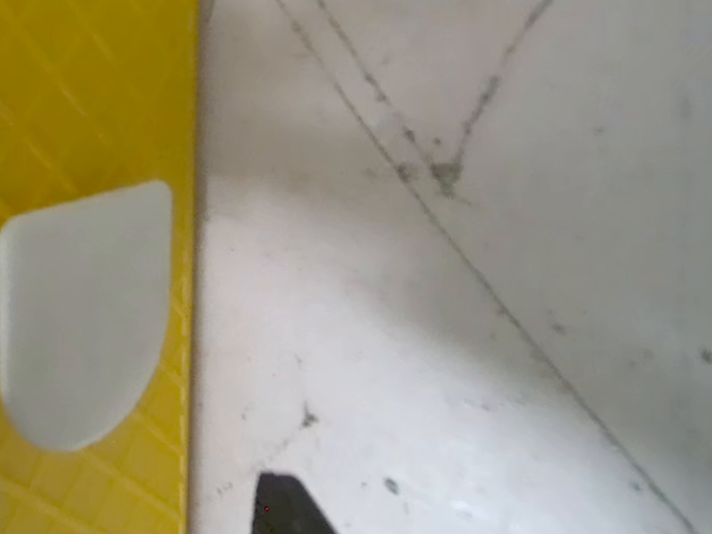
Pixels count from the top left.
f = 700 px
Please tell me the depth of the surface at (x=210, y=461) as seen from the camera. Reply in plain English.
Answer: From the lens, the surface at (x=210, y=461) is about 15.5cm away.
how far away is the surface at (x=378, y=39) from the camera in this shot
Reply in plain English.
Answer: The range from the camera to the surface at (x=378, y=39) is 11.7cm.
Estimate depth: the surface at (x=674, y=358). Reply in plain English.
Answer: The surface at (x=674, y=358) lies at roughly 11.4cm from the camera.
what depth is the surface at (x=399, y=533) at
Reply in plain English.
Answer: The camera depth at the surface at (x=399, y=533) is 13.9cm.
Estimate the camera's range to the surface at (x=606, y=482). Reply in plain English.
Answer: The camera's distance to the surface at (x=606, y=482) comes out to 12.2cm.
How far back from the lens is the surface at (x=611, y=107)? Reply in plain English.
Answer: From where the picture was taken, the surface at (x=611, y=107) is about 10.8cm away.
